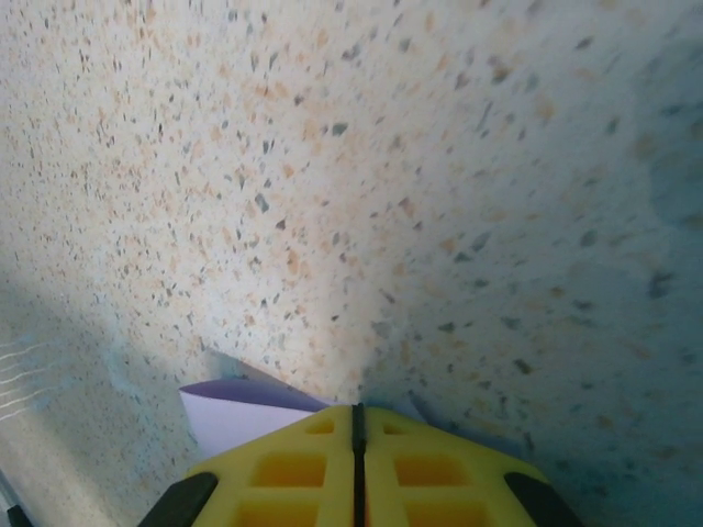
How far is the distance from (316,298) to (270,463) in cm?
3.6

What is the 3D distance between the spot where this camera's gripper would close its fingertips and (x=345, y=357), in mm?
15

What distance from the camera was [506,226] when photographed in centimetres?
6.5

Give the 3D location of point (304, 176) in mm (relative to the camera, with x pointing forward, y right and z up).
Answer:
(89, -10, 19)

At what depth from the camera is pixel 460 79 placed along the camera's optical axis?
6.4cm

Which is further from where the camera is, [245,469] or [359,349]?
[359,349]

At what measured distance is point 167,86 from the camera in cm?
11.2

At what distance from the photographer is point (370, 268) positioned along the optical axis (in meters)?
0.084

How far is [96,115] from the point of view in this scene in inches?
5.55

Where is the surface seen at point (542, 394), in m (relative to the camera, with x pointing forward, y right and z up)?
(0.068, 0.030, -0.020)

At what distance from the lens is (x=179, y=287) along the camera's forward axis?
0.132 meters

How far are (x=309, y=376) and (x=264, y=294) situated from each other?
0.023m

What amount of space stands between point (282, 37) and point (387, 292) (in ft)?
0.177

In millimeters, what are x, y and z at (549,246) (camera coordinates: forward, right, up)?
(62, 28, 3)

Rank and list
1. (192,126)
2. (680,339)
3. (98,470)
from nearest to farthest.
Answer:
(680,339) < (192,126) < (98,470)

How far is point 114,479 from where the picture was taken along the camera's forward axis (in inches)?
8.81

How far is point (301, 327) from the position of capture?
100mm

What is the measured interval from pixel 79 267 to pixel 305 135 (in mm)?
148

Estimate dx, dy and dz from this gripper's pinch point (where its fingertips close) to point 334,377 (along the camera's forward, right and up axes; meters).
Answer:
(0.004, -0.006, 0.010)

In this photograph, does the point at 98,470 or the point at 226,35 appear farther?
the point at 98,470

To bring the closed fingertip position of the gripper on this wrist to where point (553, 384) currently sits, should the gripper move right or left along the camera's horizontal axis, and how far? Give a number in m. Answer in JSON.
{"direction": "right", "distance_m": 0.030}

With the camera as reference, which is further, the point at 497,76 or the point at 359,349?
the point at 359,349

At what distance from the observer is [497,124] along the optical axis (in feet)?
0.205

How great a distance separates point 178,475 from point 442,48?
6.91 inches

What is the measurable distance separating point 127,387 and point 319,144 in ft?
0.494

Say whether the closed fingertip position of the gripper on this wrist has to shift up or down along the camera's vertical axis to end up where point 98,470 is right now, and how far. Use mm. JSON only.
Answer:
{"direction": "down", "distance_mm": 80}

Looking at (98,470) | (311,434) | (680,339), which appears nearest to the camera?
(680,339)
